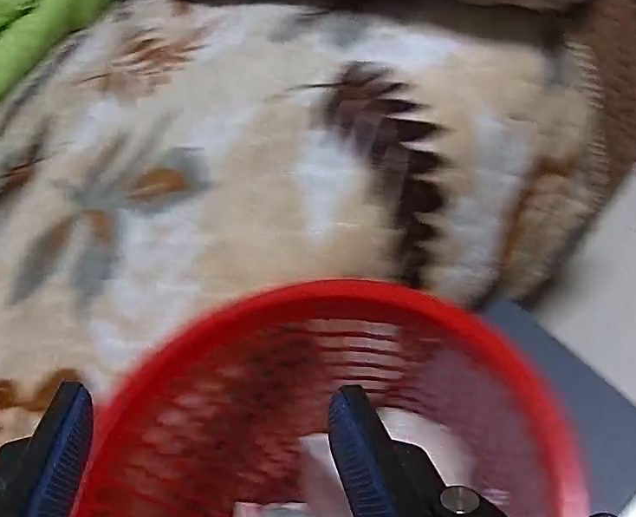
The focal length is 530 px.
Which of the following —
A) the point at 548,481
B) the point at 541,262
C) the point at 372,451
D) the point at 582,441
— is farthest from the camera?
the point at 541,262

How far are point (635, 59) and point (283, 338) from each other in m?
0.366

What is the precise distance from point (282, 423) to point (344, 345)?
0.229ft

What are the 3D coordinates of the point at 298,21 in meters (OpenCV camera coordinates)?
(-0.010, -0.190, 0.399)

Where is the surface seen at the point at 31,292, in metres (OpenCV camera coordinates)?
(-0.180, 0.022, 0.301)

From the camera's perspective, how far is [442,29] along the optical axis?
33.2cm

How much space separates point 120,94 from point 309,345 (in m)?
0.316

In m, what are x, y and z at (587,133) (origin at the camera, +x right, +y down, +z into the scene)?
(0.205, -0.090, 0.355)

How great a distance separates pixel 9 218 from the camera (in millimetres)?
376

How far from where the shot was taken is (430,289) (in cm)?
31.5

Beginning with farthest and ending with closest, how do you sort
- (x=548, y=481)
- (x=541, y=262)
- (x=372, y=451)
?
1. (x=541, y=262)
2. (x=548, y=481)
3. (x=372, y=451)

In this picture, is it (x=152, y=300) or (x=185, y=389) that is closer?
(x=185, y=389)

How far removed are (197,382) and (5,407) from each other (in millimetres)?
119

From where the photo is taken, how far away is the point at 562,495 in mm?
150

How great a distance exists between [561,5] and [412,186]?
161 mm

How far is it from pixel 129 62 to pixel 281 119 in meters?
0.236

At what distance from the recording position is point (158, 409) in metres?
0.237

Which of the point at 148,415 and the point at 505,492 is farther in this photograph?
the point at 148,415

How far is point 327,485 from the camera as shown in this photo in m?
0.250

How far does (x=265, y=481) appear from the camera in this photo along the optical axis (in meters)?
0.286

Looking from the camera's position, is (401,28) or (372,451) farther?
(401,28)

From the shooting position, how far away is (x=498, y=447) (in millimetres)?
199

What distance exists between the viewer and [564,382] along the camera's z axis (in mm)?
345
